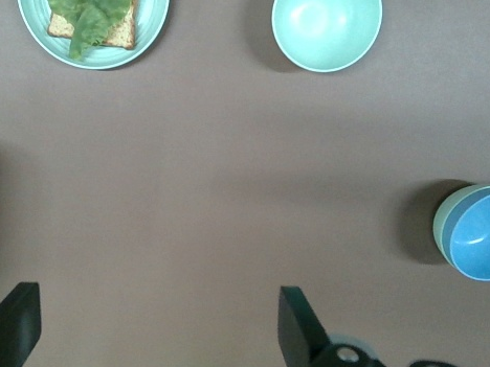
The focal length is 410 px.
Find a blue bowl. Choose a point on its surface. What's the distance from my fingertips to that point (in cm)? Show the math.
Where the fingertips would meet: pixel (160, 308), depth ~ 16.4 cm
Blue bowl: pixel (488, 234), depth ~ 58.5 cm
Forward = object depth - fingertip depth = 58.5 - 16.4 = 42.1 cm
Right of the fingertips ~ 45.1 cm
Down from the fingertips ~ 5.4 cm
Straight-line distance = sqrt(forward**2 + right**2 + down**2) = sqrt(42.1**2 + 45.1**2 + 5.4**2) = 61.9 cm
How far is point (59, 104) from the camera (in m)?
0.58
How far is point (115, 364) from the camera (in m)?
0.67
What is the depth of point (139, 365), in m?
0.67
